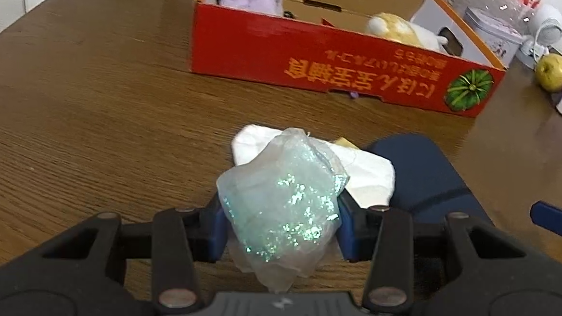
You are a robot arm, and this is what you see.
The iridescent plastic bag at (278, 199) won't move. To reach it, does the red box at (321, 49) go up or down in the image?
down

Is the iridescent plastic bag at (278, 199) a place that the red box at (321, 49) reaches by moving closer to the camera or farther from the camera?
closer

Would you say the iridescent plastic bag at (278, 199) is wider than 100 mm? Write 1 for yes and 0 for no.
0

